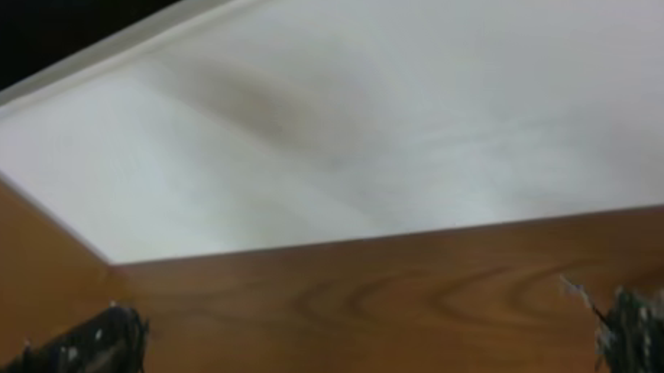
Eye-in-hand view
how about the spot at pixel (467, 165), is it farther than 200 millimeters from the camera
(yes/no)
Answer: yes
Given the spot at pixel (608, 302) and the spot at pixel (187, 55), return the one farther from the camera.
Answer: the spot at pixel (187, 55)
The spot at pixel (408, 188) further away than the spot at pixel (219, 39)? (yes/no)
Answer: yes
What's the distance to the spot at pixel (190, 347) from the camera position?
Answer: around 692 millimeters
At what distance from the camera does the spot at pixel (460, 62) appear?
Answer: around 428 millimeters
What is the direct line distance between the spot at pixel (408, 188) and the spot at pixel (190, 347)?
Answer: around 394 millimeters
